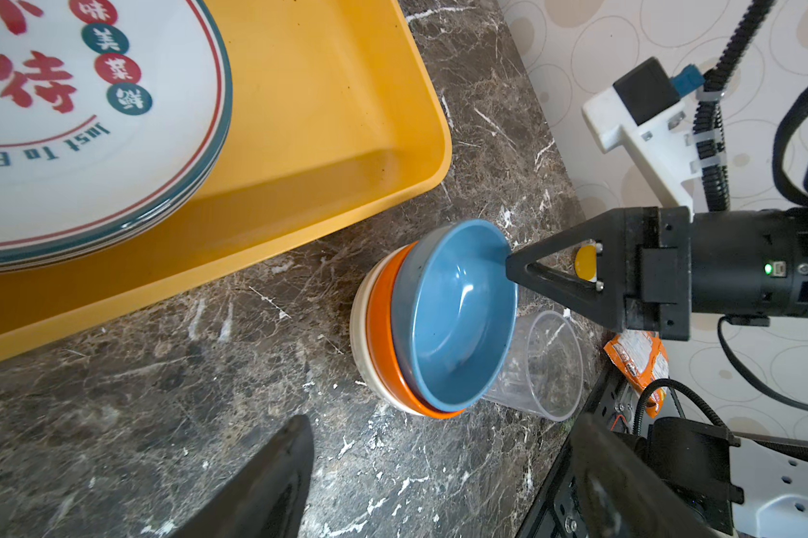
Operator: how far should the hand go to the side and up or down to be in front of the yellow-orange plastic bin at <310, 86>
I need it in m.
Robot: Left: 0.112 m; up: 0.080 m.
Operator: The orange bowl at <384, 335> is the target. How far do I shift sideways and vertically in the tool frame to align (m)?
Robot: Left: 0.031 m; down: 0.036 m.
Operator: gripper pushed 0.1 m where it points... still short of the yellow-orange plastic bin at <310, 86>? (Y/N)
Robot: Y.
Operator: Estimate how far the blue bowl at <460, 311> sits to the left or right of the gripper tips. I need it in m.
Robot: Right: 0.016 m.
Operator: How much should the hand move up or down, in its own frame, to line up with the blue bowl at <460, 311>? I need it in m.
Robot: Down: 0.061 m.
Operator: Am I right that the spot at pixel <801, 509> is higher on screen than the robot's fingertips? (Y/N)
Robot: N.
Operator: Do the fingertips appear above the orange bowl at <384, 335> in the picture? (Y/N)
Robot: N.
